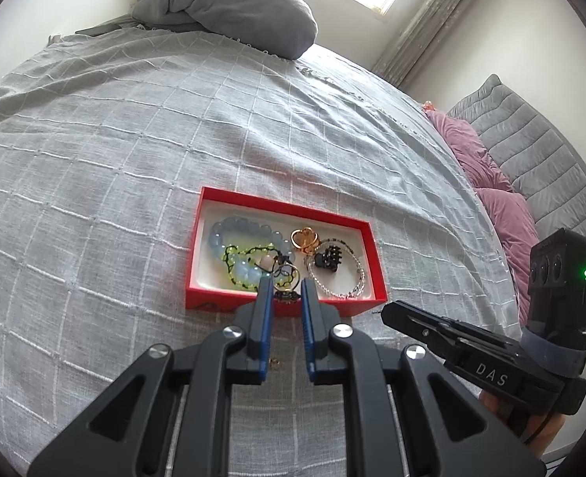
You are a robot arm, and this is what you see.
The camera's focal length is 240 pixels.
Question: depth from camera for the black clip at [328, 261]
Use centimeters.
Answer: 22.3 centimeters

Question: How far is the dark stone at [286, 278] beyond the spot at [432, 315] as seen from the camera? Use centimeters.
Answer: 4.9 centimeters

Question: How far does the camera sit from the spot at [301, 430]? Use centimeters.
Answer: 17.1 centimeters

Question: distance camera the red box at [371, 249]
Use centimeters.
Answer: 24.7 centimeters

